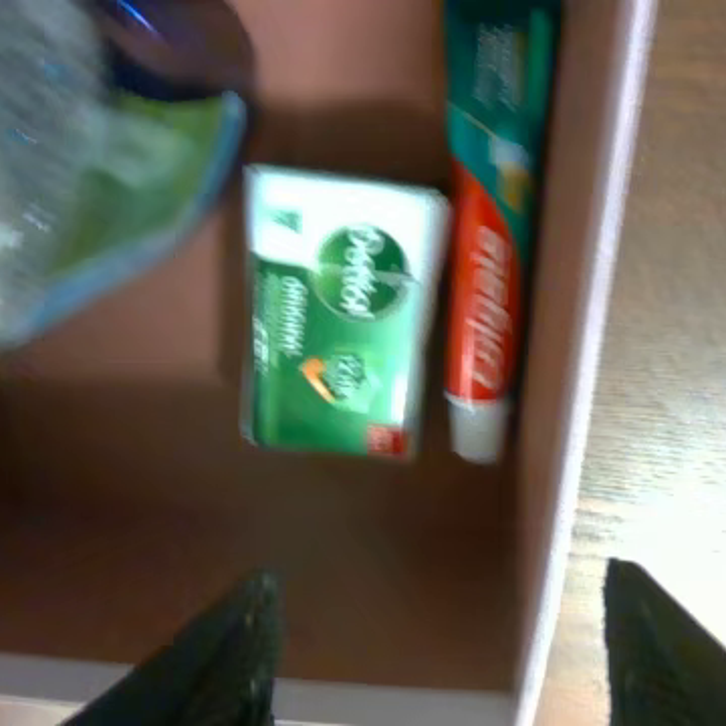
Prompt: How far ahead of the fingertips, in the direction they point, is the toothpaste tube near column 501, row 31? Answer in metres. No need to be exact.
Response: about 0.13 m

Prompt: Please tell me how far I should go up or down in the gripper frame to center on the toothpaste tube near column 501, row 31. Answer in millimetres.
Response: 79 mm up

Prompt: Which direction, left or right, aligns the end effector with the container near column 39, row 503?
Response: left

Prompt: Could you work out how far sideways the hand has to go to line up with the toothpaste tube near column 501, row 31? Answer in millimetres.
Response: 20 mm right

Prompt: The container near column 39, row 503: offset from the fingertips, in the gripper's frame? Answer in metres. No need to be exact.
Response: 0.15 m left, then 0.08 m down, then 0.13 m forward

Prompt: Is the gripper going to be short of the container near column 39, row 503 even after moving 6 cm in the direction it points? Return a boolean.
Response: true

